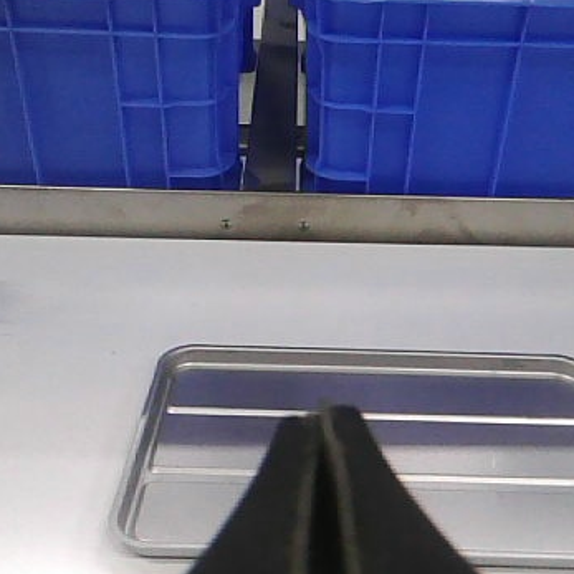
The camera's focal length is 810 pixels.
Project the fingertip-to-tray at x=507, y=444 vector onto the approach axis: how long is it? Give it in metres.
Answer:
0.244 m
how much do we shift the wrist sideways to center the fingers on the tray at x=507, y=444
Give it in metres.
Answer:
0.094 m right
